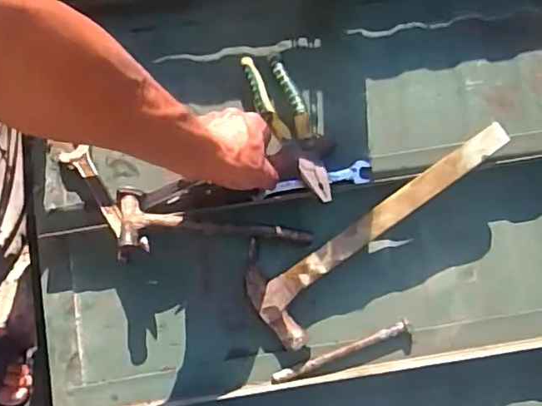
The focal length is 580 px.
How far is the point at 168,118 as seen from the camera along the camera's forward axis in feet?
1.480

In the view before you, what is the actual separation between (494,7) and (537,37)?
62 mm

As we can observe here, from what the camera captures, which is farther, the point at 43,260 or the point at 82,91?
the point at 43,260

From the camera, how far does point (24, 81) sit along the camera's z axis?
13.32 inches

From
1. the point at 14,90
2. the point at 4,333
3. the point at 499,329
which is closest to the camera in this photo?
the point at 14,90

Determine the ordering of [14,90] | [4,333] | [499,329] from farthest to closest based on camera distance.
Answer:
[4,333] > [499,329] > [14,90]

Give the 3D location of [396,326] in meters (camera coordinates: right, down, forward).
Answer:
(0.139, 0.136, 0.631)

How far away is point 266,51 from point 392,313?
33.6 centimetres

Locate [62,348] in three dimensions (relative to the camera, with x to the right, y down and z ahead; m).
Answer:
(-0.235, 0.164, 0.654)

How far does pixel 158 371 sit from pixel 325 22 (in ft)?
1.464

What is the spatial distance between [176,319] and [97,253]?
0.382 ft

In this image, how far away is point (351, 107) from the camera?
673 mm

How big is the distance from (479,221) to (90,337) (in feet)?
1.514

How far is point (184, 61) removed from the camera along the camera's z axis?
2.236 feet

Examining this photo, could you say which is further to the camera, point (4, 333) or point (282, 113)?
point (4, 333)

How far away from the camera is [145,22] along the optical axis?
69.2 centimetres

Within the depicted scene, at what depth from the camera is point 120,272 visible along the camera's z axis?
2.158 feet

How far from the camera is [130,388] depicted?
2.116 ft

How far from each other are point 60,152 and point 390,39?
0.409 m

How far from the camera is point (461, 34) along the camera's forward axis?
2.211 ft

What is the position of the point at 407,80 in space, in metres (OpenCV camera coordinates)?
(0.161, -0.145, 0.676)

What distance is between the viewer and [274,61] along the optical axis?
26.77 inches

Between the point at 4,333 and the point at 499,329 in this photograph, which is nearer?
the point at 499,329
